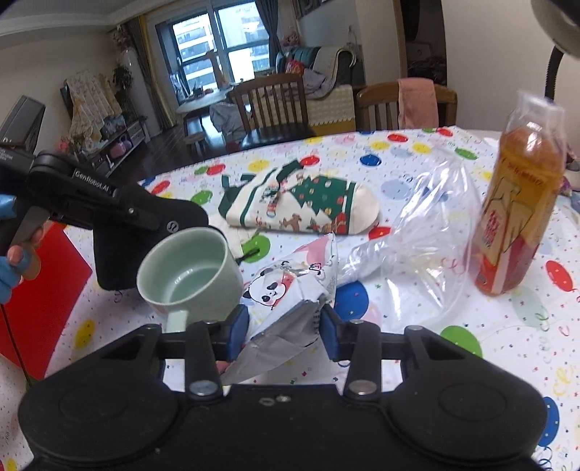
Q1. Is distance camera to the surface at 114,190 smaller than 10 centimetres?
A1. No

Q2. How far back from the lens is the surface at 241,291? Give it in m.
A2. That's 0.223 metres.

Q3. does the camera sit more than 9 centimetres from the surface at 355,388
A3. No

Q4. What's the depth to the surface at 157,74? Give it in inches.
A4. Roughly 138.7 inches.

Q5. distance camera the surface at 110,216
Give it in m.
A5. It's 0.200 metres away.

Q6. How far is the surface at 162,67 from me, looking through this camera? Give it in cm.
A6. The surface at 162,67 sits about 355.7 centimetres away.

